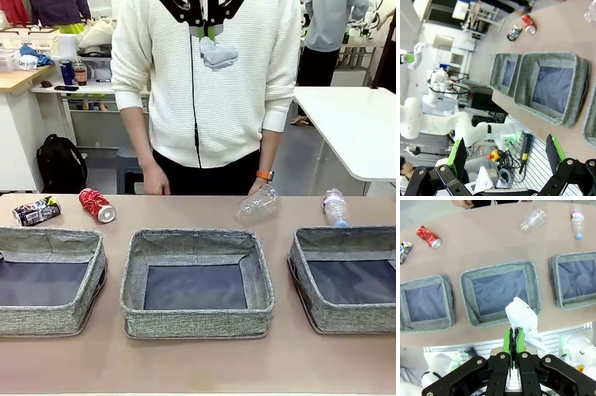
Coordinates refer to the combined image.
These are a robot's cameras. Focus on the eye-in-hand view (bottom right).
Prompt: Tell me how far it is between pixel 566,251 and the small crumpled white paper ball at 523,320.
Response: A string stretched from pixel 566,251 to the small crumpled white paper ball at 523,320 would measure 0.574 m.

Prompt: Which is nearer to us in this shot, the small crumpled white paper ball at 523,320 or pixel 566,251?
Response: Between the small crumpled white paper ball at 523,320 and pixel 566,251, the one that comes first in depth is the small crumpled white paper ball at 523,320.

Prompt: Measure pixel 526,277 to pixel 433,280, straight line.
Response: The vector from pixel 526,277 to pixel 433,280 has a length of 0.400 m.

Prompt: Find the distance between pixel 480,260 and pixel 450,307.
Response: Taking depth into account, pixel 480,260 and pixel 450,307 are 0.227 m apart.

